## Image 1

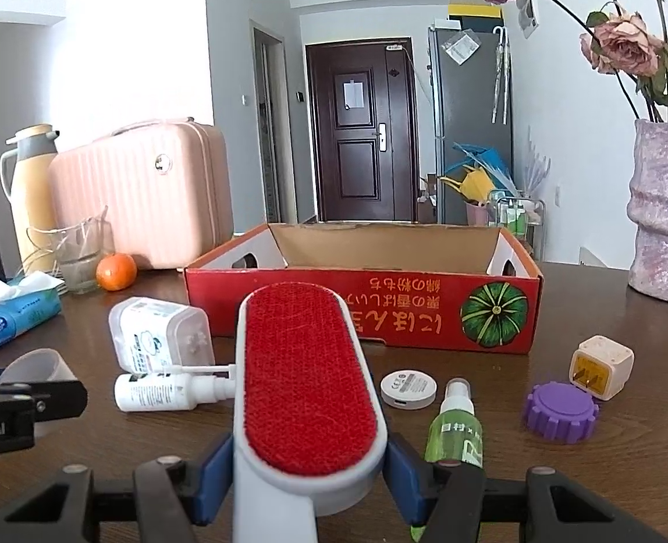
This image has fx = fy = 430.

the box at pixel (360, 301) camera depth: 37.0 centimeters
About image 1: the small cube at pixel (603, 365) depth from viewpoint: 27.3 centimeters
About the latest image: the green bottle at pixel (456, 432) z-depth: 21.5 centimeters
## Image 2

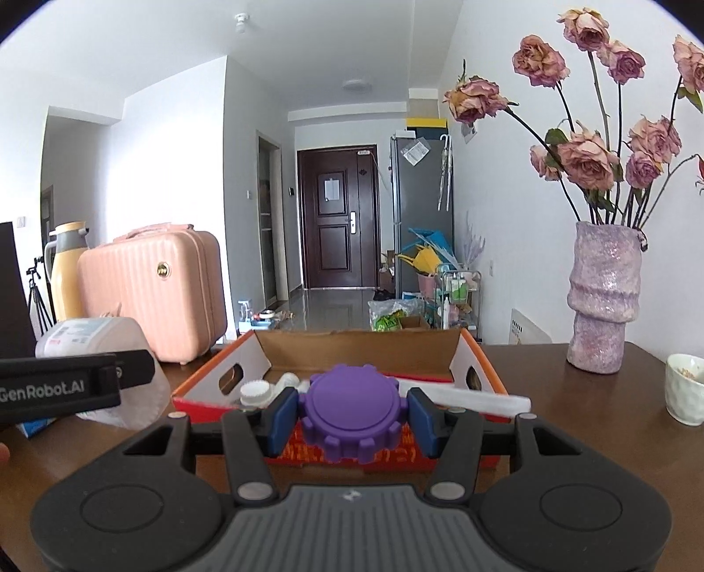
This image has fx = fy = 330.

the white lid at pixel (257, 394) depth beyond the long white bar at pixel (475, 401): 10.3 centimeters
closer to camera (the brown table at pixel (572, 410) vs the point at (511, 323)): the brown table at pixel (572, 410)
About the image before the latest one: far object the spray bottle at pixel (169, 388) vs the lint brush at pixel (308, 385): the spray bottle
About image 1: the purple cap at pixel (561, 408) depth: 24.7 centimeters
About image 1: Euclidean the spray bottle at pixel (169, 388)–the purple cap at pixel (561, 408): 27.1 centimeters
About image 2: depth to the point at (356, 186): 448.7 centimeters
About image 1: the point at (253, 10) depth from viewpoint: 329.4 centimeters
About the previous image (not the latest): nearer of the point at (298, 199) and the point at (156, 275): the point at (156, 275)
